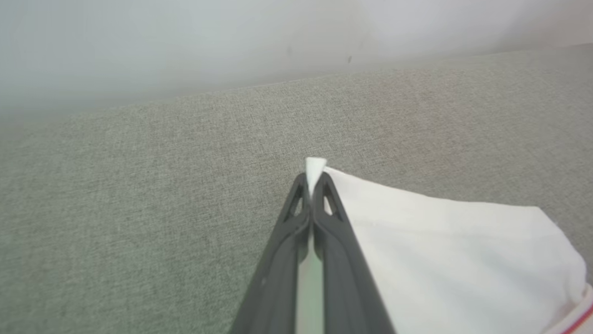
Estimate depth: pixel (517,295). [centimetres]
Depth: 14.5 centimetres.

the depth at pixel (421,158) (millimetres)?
Estimated at 184 millimetres.

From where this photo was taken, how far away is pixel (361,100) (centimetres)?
Looks like 21.5 centimetres.

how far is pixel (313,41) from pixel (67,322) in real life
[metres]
Estimated: 0.341 metres.

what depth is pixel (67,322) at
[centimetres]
Around 11.0 centimetres.

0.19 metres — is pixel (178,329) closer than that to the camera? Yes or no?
Yes.

